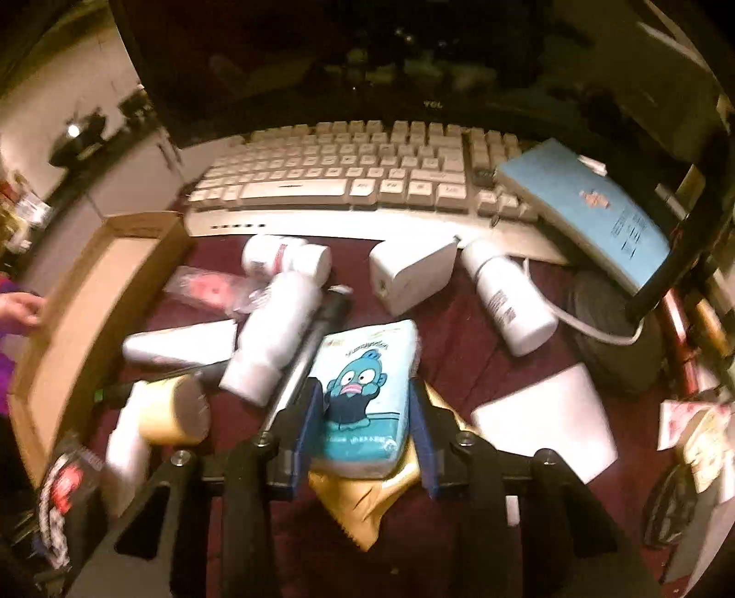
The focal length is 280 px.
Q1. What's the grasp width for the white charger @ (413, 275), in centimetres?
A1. Something like 5.9 centimetres.

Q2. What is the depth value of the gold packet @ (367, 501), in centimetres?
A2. I'd estimate 10.1 centimetres.

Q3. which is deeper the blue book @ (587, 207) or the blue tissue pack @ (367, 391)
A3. I think the blue book.

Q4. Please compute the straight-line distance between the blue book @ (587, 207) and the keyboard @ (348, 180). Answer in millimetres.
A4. I get 207 millimetres.

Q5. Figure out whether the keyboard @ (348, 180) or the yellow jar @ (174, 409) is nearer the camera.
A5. The yellow jar is nearer the lens.

